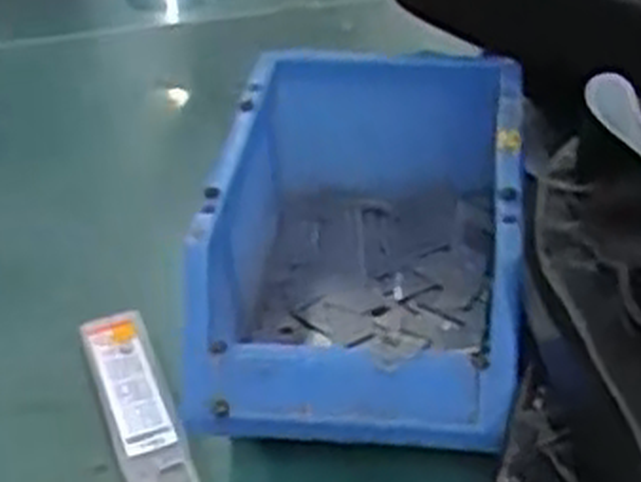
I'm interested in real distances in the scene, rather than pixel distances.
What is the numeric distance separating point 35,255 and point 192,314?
123mm

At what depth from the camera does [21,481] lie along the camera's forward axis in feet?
1.34

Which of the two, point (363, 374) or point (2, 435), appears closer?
point (363, 374)

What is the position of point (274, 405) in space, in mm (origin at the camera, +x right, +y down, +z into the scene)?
(-16, 58, 386)

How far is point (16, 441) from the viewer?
16.67 inches

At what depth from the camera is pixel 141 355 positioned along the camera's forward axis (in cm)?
43.5

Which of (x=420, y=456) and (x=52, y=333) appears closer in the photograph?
(x=420, y=456)

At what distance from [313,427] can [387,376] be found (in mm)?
32

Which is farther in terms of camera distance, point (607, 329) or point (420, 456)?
point (420, 456)

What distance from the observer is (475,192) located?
48.4cm

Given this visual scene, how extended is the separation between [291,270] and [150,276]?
2.74 inches

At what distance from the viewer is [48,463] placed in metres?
0.41

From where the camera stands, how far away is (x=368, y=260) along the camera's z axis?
48.4 centimetres

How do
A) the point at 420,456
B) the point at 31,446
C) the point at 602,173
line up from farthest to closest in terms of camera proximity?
the point at 31,446 > the point at 420,456 > the point at 602,173

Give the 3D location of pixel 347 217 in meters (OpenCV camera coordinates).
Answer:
(0.013, -0.011, 0.515)

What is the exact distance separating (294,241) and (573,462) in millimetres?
207

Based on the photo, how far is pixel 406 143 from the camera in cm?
50.1

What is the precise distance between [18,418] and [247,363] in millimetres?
107

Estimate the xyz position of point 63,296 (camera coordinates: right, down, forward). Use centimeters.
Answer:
(-11.1, 2.4, 47.7)

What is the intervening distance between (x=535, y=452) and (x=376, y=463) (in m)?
0.07

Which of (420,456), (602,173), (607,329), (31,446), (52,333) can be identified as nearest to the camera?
(607,329)

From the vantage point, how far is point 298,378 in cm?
38.4

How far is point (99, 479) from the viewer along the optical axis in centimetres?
40.1
